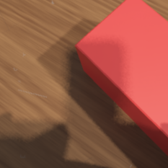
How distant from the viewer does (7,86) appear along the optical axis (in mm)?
245

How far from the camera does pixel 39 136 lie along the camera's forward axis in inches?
9.14

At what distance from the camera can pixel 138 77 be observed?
174 millimetres

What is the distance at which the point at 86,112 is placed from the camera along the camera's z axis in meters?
0.23

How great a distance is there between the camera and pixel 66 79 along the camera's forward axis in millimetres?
241

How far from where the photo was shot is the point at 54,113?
0.772ft
